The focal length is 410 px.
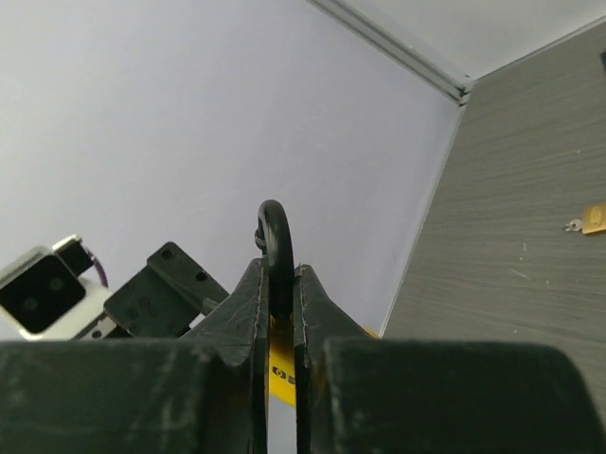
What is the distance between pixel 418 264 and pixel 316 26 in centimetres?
51.4

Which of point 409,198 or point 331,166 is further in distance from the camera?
point 409,198

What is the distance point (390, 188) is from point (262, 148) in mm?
287

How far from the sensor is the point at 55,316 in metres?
0.25

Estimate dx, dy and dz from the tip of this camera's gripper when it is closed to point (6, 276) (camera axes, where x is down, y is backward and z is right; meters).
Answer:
(0.013, -0.089, -0.171)

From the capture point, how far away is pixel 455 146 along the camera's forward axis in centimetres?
81.7

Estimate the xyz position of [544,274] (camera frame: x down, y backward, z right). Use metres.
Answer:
(0.060, -0.519, 0.304)

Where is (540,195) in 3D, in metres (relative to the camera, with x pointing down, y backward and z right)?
(-0.045, -0.579, 0.332)

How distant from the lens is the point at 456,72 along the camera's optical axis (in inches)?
34.64

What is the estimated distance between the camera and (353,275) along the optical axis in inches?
32.77

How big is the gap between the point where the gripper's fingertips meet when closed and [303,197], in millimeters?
654

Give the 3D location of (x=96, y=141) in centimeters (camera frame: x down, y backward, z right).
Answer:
(-14.3, -67.0, -34.5)

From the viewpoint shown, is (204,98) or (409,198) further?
(409,198)

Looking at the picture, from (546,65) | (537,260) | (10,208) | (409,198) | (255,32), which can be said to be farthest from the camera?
(409,198)

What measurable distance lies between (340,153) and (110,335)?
646 millimetres

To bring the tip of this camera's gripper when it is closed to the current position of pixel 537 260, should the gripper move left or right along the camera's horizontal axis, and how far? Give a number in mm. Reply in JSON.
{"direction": "right", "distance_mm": 312}

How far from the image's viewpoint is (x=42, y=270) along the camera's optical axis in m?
0.25

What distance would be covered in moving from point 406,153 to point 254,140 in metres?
0.34

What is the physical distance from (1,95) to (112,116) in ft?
0.53

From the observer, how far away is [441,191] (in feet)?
2.60

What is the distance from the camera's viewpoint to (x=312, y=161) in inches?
31.90

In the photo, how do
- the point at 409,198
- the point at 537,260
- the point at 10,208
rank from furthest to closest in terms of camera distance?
the point at 409,198, the point at 10,208, the point at 537,260

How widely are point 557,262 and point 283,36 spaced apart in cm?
61.7

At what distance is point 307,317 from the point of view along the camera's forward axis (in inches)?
3.76

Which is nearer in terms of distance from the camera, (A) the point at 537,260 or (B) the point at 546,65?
(A) the point at 537,260

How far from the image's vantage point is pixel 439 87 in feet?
3.01

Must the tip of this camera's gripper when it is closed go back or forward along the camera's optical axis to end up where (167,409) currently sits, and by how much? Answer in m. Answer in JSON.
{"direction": "back", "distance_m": 0.115}
